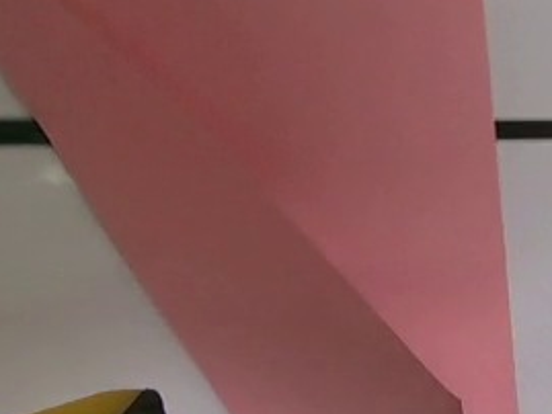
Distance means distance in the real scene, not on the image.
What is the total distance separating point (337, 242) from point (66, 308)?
4.4 centimetres

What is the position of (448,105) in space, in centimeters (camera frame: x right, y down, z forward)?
(3.2, -1.9, 14.6)

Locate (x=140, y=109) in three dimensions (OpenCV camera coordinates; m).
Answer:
(-0.020, -0.015, 0.126)

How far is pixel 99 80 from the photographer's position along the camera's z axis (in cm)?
12.4

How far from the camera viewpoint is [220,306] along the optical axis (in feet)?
0.44

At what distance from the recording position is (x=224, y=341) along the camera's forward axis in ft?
0.44

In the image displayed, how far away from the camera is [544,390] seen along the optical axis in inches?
6.33

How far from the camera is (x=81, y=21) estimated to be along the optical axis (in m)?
0.12

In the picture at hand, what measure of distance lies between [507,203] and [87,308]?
7.8 centimetres

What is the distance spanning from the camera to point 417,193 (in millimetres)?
145

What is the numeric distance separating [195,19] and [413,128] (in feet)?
0.14

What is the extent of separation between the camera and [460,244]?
0.15 m

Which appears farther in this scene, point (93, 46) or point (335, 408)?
point (335, 408)

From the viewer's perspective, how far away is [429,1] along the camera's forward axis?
0.465ft

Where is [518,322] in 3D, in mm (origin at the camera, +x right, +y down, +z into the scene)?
(47, 23, 157)

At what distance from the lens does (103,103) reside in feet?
0.41

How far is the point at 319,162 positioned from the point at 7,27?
5.2cm

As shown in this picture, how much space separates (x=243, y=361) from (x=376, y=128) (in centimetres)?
4.5

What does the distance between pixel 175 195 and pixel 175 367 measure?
0.03 metres

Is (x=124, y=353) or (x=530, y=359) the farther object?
(x=530, y=359)

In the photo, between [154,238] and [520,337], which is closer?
[154,238]
